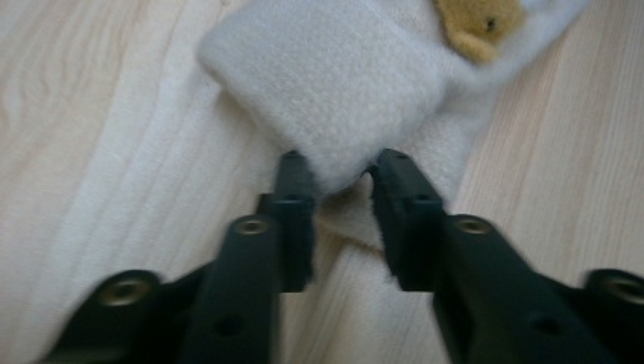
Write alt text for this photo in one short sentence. A black two-fingered gripper closes on a folded piece of pale fabric lying on a wood-grain surface.
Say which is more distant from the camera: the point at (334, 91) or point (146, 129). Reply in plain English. Point (146, 129) is further.
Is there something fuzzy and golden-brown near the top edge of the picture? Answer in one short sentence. Yes, a fuzzy golden-brown item is partly visible near the top edge.
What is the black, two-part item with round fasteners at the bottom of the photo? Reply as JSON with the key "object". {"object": "gripper"}
